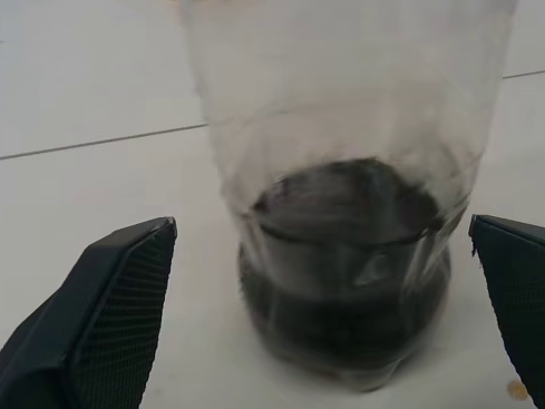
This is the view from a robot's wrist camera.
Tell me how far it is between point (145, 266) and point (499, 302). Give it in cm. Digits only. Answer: 7.1
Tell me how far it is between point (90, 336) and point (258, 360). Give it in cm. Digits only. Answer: 8.4
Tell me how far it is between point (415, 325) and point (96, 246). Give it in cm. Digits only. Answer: 8.8
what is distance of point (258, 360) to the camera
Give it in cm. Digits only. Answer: 13.7
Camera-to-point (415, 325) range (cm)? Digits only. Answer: 12.4
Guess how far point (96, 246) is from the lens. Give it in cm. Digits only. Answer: 7.9
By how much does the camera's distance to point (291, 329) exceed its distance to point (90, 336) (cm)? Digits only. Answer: 5.9
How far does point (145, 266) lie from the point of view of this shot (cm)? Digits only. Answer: 8.3
